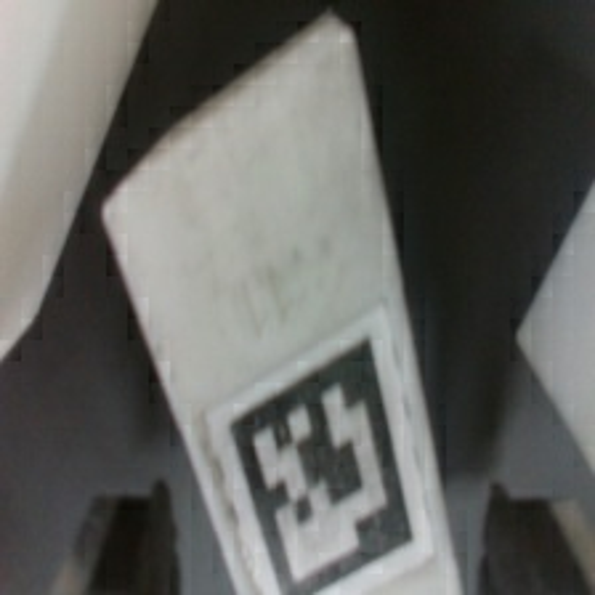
need distance the spot at (274,314) to the square black-and-white tag at (325,466) -> 15mm
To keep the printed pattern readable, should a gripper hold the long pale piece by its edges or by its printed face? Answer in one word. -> Edges
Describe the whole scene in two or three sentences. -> A long pale piece with an angled end lies diagonally across the middle of the view, carrying a blocky black-and-white marker. Other whitish shapes come in from the left and right edges against a dark grey background. Blurry dark gripper tips show at the two bottom corners.
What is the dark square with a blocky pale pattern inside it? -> A printed fiducial marker tag
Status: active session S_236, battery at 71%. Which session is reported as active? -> The active session is S_236.
